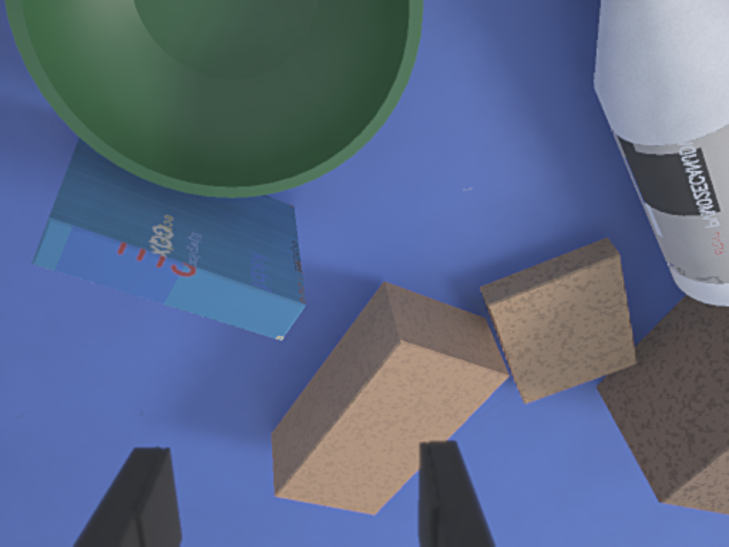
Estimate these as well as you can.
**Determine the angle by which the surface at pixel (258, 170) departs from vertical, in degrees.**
~14 degrees

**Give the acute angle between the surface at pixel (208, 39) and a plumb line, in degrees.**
~90 degrees

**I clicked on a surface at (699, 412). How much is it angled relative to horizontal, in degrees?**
~90 degrees

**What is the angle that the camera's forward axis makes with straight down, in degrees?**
~40 degrees

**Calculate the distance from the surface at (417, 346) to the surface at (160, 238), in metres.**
~0.11m

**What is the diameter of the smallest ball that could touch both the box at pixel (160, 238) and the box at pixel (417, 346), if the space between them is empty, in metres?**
~0.05m

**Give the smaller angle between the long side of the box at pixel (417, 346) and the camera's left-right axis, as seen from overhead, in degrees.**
~59 degrees

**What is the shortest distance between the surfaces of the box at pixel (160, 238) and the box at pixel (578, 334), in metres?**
~0.09m

